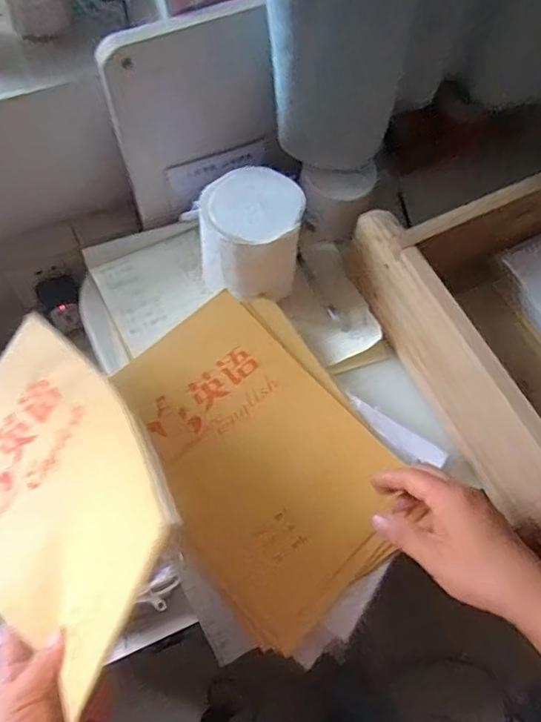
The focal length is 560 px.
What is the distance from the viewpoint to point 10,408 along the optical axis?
0.442 meters

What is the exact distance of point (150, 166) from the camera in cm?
55.3

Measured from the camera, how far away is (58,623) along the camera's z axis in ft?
1.282

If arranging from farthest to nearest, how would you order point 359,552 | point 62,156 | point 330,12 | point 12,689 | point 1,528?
point 62,156 > point 330,12 > point 359,552 > point 1,528 > point 12,689

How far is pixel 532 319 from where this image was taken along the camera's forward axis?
22.22 inches

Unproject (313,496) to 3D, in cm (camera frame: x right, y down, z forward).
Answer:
(3.7, 11.6, 48.1)

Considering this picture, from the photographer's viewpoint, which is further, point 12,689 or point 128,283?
point 128,283

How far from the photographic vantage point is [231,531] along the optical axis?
0.465m

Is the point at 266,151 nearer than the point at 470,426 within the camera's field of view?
No

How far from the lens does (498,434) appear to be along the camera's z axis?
463 millimetres

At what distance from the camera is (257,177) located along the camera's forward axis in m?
0.504

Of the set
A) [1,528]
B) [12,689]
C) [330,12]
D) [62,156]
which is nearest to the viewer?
[12,689]

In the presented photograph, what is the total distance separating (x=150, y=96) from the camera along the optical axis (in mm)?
525

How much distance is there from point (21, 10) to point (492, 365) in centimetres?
49.4

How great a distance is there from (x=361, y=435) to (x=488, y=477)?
12.3cm

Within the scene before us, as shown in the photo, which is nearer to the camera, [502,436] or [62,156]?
[502,436]

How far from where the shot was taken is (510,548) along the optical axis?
36.4 cm

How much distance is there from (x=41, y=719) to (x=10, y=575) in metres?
0.101

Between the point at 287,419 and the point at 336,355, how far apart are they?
0.097 m

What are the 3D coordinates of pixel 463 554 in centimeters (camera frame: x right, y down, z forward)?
(12.7, 12.7, 36.9)

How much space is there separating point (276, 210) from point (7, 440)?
0.295 metres

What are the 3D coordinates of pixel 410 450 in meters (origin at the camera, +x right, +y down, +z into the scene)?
(0.128, 0.081, 0.510)

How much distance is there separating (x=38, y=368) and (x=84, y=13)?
1.088 ft
